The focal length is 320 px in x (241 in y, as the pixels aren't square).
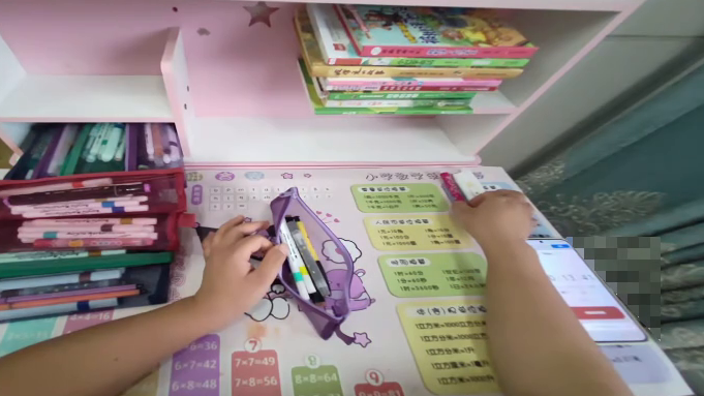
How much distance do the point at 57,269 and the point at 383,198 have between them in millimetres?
446

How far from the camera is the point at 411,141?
66.8cm

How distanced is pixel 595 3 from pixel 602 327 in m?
0.467

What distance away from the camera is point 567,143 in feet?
3.629

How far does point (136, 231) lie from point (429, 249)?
375 millimetres

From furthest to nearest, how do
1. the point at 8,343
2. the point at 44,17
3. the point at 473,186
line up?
the point at 473,186 → the point at 44,17 → the point at 8,343

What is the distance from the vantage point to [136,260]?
307 millimetres

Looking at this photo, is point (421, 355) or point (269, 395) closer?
point (269, 395)

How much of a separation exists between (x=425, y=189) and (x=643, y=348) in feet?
1.073

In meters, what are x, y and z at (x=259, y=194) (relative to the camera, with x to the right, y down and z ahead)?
(-0.136, -0.007, 0.457)

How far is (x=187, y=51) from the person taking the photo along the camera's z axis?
1.435 feet

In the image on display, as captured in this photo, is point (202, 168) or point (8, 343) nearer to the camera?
point (8, 343)

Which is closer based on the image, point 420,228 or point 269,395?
point 269,395

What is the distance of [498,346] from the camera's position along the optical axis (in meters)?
0.388

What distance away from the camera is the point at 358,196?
0.512m

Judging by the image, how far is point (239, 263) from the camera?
292mm

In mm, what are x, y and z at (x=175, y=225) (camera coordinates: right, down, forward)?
(-197, 42, 325)

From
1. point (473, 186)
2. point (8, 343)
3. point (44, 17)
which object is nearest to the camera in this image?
point (8, 343)

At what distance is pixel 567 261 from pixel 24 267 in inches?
25.77

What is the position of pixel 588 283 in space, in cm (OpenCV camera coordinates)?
(27.6, 13.9, 50.5)

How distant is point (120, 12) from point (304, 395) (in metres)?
0.632

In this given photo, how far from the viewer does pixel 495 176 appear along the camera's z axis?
622 mm

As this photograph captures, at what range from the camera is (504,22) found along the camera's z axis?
1.490 ft
